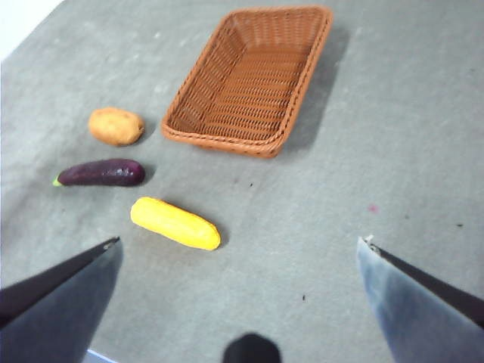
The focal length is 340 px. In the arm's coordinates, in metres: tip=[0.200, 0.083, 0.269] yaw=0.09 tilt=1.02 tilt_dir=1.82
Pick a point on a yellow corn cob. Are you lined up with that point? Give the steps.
Yellow corn cob: pixel (156, 215)
Going straight down, the gripper lands at: (309, 358)
Gap right in the picture ≈ -0.169 m
Gap up in the picture ≈ 0.156 m
Picture right, in the arm's axes = (cos(yaw), sin(yaw)) = (cos(0.09), sin(0.09)) = (0.996, 0.090)
Picture up, in the arm's axes = (-sin(yaw), cos(yaw)) = (-0.090, 0.996)
Move = gap right × picture right + gap up × picture up = -0.169 × (0.996, 0.090) + 0.156 × (-0.090, 0.996) = (-0.182, 0.140) m
Goal = tip + move = (0.200, 0.083) + (-0.182, 0.140) = (0.018, 0.223) m
Distance to move = √((-0.182)² + 0.140²) = 0.230 m
Lined up (within 0.02 m)? 0.230 ≥ 0.02, so no
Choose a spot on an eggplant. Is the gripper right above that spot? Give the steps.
Eggplant: pixel (111, 172)
Going straight down, the gripper lands at: (309, 358)
Gap right in the picture ≈ -0.257 m
Gap up in the picture ≈ 0.242 m
Picture right, in the arm's axes = (cos(yaw), sin(yaw)) = (cos(0.09), sin(0.09)) = (0.996, 0.090)
Picture up, in the arm's axes = (-sin(yaw), cos(yaw)) = (-0.090, 0.996)
Move = gap right × picture right + gap up × picture up = -0.257 × (0.996, 0.090) + 0.242 × (-0.090, 0.996) = (-0.278, 0.218) m
Goal = tip + move = (0.200, 0.083) + (-0.278, 0.218) = (-0.078, 0.301) m
Distance to move = √((-0.278)² + 0.218²) = 0.353 m
Lined up (within 0.02 m)? 0.353 ≥ 0.02, so no
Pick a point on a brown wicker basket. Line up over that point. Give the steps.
Brown wicker basket: pixel (237, 101)
Going straight down, the gripper lands at: (309, 358)
Gap right in the picture ≈ -0.076 m
Gap up in the picture ≈ 0.367 m
Picture right, in the arm's axes = (cos(yaw), sin(yaw)) = (cos(0.09), sin(0.09)) = (0.996, 0.090)
Picture up, in the arm's axes = (-sin(yaw), cos(yaw)) = (-0.090, 0.996)
Move = gap right × picture right + gap up × picture up = -0.076 × (0.996, 0.090) + 0.367 × (-0.090, 0.996) = (-0.109, 0.359) m
Goal = tip + move = (0.200, 0.083) + (-0.109, 0.359) = (0.091, 0.442) m
Distance to move = √((-0.109)² + 0.359²) = 0.375 m
Lined up before moving (within 0.02 m)? 0.375 ≥ 0.02, so no
